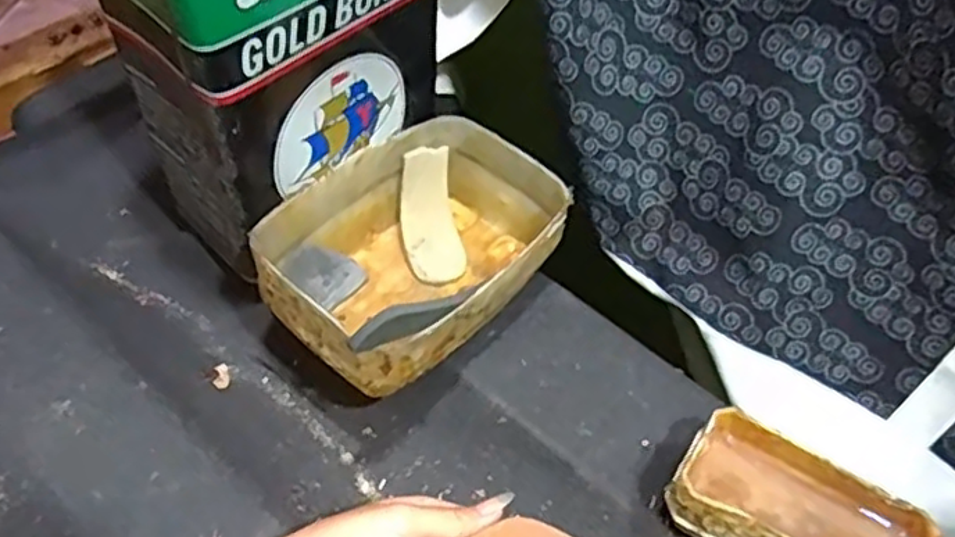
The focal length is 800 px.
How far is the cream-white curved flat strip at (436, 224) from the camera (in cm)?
53.7
